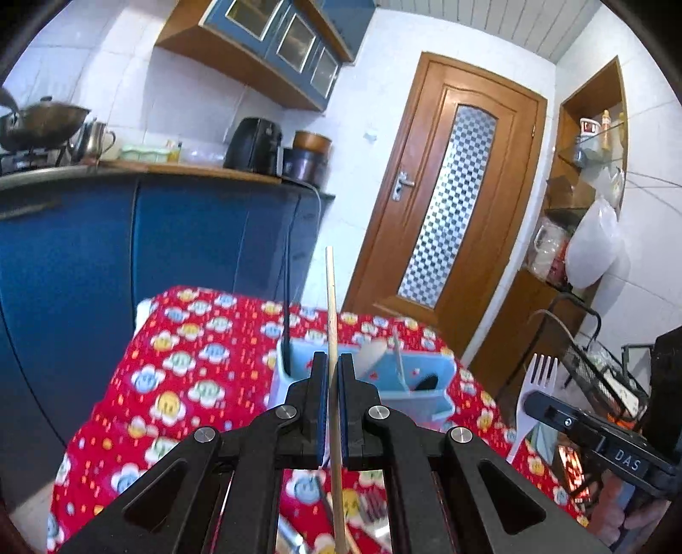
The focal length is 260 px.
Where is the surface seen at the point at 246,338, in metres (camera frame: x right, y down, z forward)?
(-0.132, 0.069, 0.373)

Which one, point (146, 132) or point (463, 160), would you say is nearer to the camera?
point (146, 132)

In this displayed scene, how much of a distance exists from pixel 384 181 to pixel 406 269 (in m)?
0.54

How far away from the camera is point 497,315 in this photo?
1.29 metres

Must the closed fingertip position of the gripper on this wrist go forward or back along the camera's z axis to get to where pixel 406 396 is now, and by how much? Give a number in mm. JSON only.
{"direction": "forward", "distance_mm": 66}

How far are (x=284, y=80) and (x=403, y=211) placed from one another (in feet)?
3.22

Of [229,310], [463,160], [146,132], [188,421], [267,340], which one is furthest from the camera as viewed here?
[463,160]

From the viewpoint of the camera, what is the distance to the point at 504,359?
1.09 m

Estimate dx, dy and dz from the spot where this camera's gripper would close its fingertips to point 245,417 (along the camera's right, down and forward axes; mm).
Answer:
(-96, 101, 119)

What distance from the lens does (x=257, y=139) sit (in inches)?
39.55

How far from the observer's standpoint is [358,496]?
0.629 feet

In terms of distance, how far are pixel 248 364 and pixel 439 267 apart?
1386 millimetres

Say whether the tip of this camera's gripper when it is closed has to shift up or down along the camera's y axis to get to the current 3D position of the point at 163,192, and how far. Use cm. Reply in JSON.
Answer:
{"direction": "up", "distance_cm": 28.0}

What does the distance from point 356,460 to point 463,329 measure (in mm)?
1659

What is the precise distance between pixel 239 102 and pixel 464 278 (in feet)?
5.37

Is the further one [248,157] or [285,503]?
[248,157]

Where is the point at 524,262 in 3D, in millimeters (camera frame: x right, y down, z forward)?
(1020, -161, 1147)

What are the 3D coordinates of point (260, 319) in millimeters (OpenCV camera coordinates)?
(-127, 47, 432)

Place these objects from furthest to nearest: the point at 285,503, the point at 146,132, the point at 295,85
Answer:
1. the point at 295,85
2. the point at 146,132
3. the point at 285,503

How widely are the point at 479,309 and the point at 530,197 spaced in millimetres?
766

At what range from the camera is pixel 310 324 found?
465 mm

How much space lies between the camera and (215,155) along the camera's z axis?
0.89 meters

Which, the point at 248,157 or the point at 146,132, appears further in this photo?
the point at 248,157

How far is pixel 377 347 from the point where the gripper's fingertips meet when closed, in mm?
102

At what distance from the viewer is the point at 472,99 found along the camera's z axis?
3.628 feet

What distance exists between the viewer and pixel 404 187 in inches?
55.30

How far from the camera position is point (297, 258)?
1.50 metres
